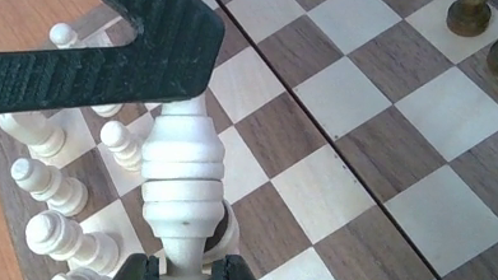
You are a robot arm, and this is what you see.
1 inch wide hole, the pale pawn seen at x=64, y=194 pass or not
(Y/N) Y
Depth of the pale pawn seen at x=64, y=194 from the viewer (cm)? 21.5 centimetres.
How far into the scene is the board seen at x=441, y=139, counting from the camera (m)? Somewhere near 0.188 metres.
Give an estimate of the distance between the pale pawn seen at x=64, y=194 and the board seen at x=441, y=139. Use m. Straight line: 0.153 metres.
